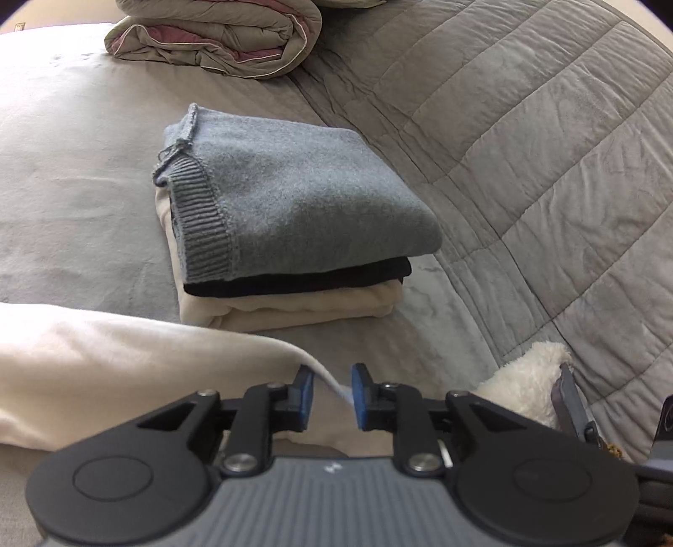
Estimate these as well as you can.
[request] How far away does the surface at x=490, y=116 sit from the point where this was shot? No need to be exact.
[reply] 0.40 metres or so.
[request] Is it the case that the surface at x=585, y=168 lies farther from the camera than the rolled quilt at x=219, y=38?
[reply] No
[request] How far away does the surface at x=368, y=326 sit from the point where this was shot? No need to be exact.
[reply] I'd say 0.30 metres.
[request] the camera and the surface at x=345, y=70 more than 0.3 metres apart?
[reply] Yes
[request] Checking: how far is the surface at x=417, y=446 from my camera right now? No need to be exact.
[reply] Around 0.07 metres.
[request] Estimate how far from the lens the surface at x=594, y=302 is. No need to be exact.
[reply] Around 0.30 metres.
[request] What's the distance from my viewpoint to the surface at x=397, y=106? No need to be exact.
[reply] Around 0.52 metres.
